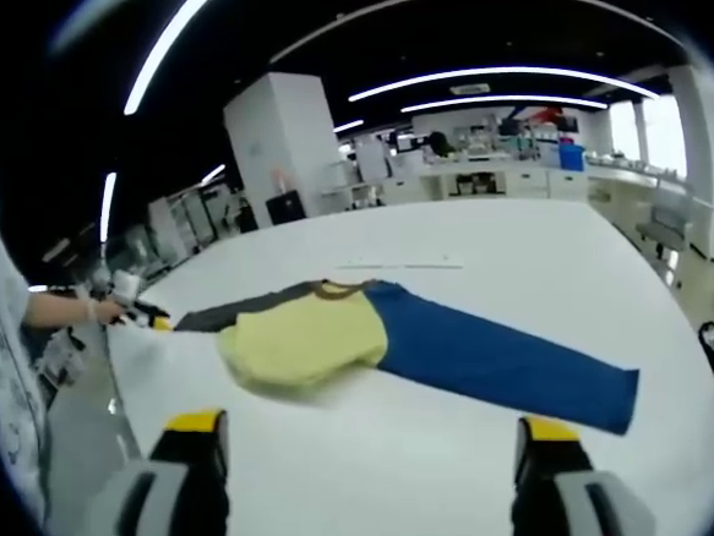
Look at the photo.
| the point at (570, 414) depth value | 15.4 centimeters. |
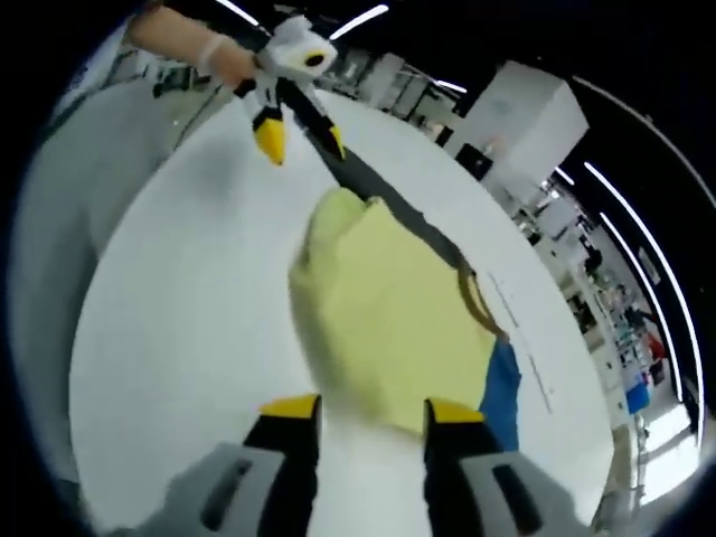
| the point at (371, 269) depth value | 20.3 centimeters. |
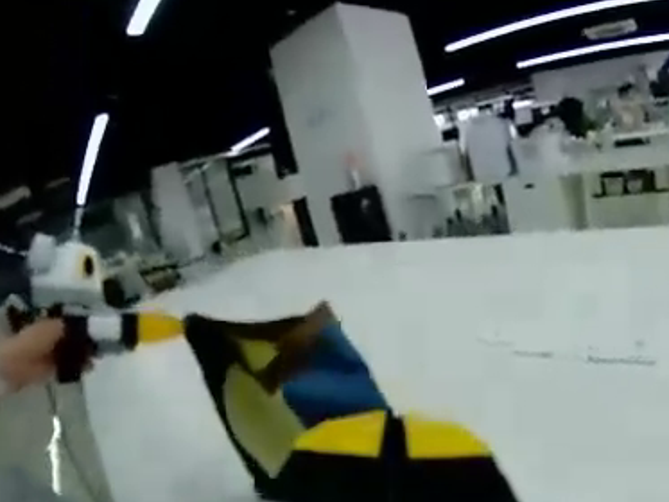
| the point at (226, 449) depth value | 49.5 centimeters. |
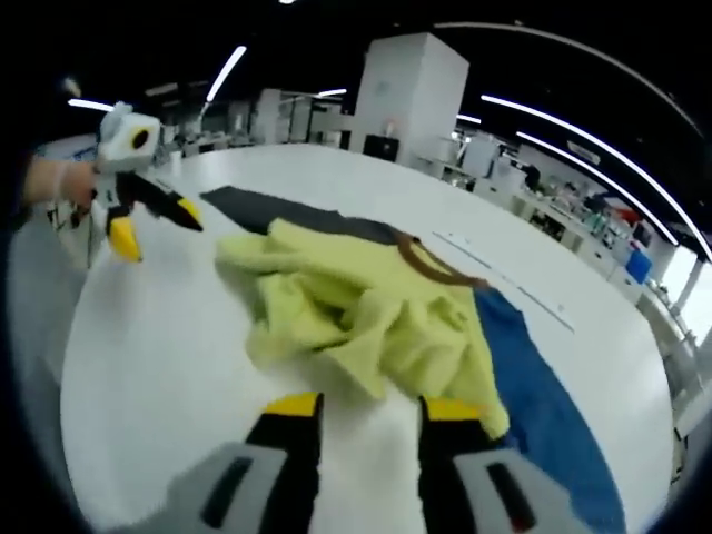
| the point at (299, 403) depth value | 9.4 centimeters. |
